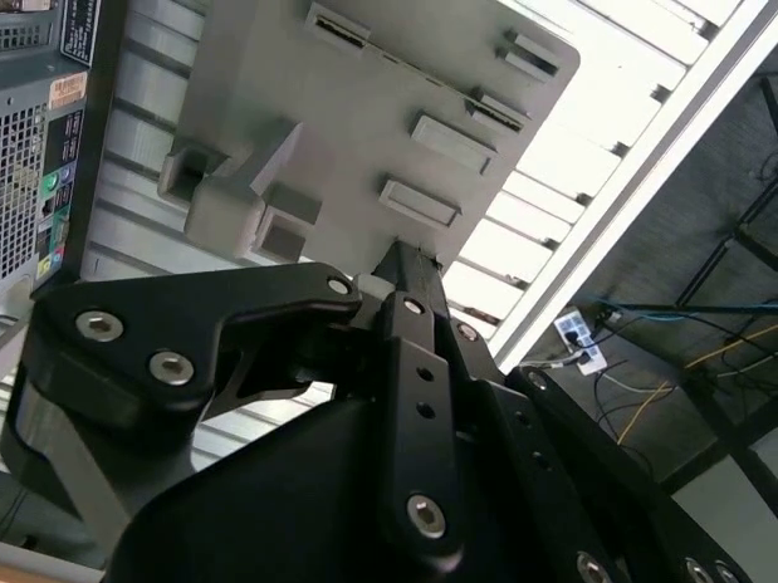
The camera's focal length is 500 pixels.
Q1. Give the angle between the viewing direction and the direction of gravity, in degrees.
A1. approx. 31°

